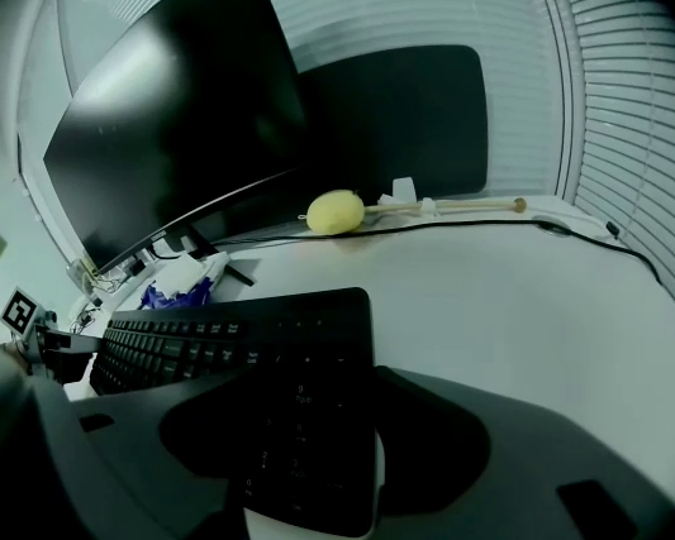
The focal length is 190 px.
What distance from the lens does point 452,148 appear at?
0.260 meters

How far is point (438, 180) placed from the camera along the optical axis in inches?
11.73

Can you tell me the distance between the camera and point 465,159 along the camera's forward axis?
26.8 cm

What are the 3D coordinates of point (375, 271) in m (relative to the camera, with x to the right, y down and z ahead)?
(0.045, 0.001, 0.223)

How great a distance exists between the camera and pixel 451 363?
125mm

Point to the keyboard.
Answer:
(234, 339)

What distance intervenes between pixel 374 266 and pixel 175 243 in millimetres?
570

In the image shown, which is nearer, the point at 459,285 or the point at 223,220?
the point at 459,285

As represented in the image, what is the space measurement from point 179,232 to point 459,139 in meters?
0.652

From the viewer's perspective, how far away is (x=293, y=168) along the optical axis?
0.230 m

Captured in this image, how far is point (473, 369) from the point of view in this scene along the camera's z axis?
11.4 centimetres

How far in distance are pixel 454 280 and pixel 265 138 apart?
0.893 feet

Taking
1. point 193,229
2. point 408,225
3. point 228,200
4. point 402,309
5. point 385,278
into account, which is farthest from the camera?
point 193,229

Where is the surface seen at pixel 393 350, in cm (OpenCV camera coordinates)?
(4.6, 6.6, 14.7)

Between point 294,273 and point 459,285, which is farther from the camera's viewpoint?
point 294,273

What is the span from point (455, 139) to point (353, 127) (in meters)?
0.162

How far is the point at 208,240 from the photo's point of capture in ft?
1.355

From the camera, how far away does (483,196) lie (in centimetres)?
30.0
